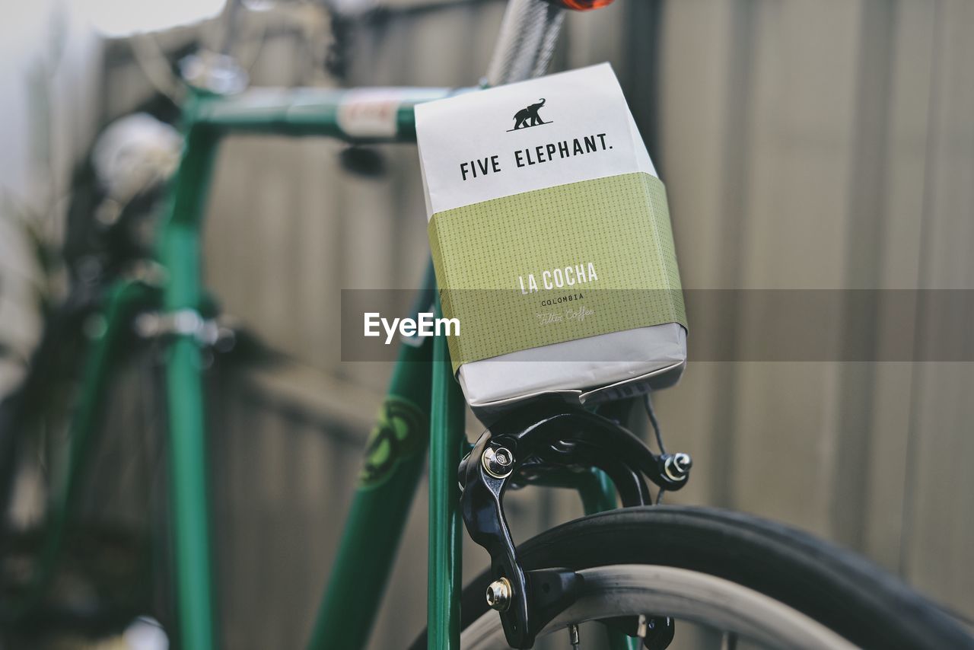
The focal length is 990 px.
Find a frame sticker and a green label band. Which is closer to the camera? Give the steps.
Frame sticker: pixel (393, 441), depth ≈ 63.9 cm
Green label band: pixel (557, 266), depth ≈ 48.5 cm
Comparison: 48.5 < 63.9
Closer to the camera: green label band
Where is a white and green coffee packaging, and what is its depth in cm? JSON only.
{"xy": [550, 242], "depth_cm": 48.7}
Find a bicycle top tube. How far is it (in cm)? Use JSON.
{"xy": [315, 111], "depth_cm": 74.3}
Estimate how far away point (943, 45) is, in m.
0.626
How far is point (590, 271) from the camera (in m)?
0.483
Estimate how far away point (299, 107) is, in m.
0.758
